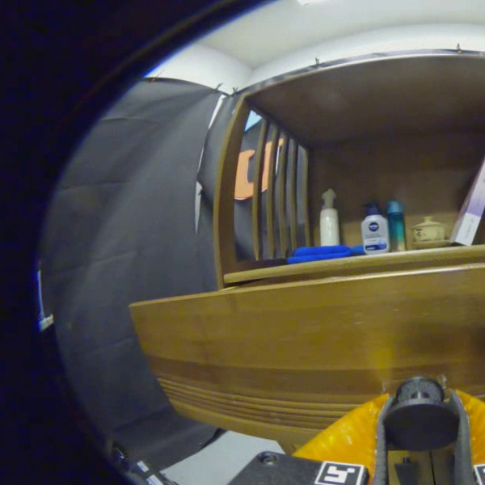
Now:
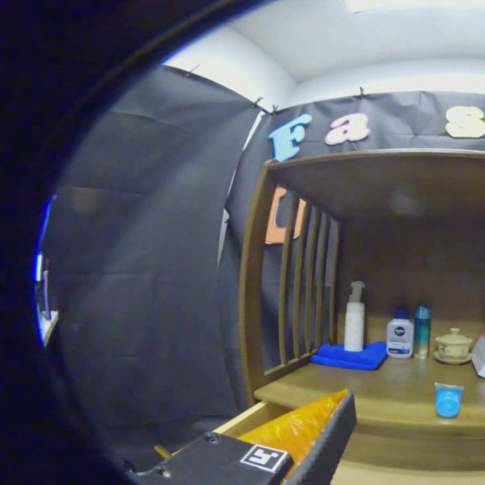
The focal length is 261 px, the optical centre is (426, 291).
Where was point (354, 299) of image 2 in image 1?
[327, 207]
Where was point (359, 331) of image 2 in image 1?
[334, 233]
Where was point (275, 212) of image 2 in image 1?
[243, 168]
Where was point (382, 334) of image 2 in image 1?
[358, 236]
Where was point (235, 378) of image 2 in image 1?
hidden
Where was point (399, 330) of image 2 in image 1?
[373, 225]
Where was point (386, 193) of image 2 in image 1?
[346, 105]
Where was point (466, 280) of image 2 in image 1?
[431, 177]
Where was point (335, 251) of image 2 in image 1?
[306, 170]
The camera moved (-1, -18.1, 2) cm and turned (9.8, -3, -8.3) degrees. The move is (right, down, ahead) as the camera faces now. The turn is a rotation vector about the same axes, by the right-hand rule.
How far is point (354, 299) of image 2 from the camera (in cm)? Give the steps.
Same point in image 1: (327, 207)
Lens distortion: too large to triangulate
Estimated depth ≈ 58.7 cm
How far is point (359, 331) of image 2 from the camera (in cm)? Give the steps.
Same point in image 1: (334, 233)
Lens distortion: too large to triangulate
Estimated depth ≈ 57.1 cm
